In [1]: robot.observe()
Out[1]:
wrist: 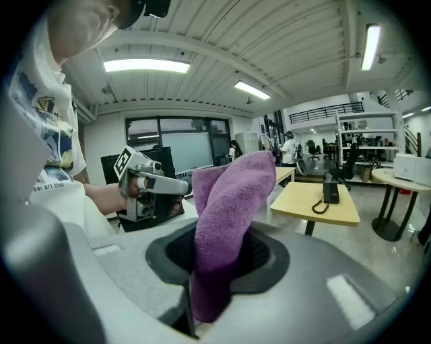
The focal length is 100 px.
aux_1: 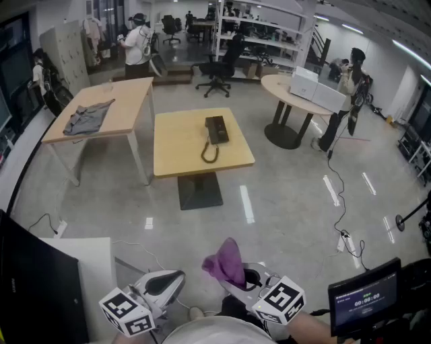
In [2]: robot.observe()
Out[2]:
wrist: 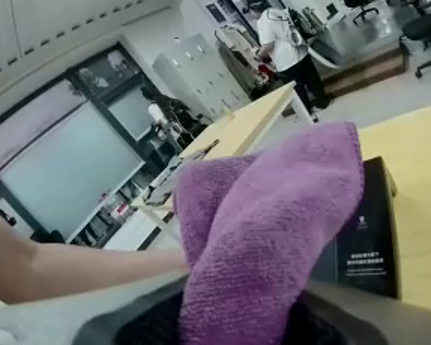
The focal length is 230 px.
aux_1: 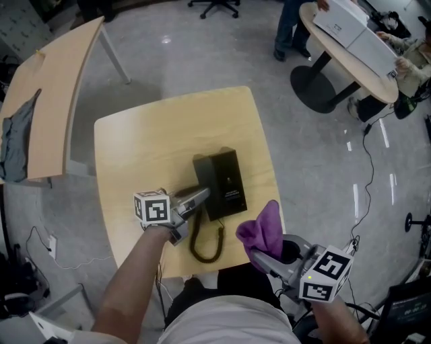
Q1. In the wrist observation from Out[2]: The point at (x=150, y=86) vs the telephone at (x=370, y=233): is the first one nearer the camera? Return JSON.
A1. {"answer": false}

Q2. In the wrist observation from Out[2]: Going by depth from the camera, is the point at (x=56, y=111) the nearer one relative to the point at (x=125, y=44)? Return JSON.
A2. {"answer": true}

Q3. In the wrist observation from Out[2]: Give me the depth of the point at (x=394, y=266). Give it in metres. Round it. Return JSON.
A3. {"answer_m": 0.2}

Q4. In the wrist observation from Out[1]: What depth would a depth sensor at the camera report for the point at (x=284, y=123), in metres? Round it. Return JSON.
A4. {"answer_m": 6.3}

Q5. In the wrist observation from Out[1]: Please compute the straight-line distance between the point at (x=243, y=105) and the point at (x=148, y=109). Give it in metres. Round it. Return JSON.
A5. {"answer_m": 3.0}

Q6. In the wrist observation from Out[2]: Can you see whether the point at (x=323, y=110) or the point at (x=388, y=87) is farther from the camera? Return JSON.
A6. {"answer": "point at (x=323, y=110)"}

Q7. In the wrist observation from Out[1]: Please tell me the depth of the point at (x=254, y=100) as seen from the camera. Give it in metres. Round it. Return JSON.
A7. {"answer_m": 2.9}

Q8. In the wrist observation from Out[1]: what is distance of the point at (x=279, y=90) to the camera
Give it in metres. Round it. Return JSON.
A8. {"answer_m": 2.0}

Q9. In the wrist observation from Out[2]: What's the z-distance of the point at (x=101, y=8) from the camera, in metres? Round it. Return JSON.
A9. {"answer_m": 2.5}

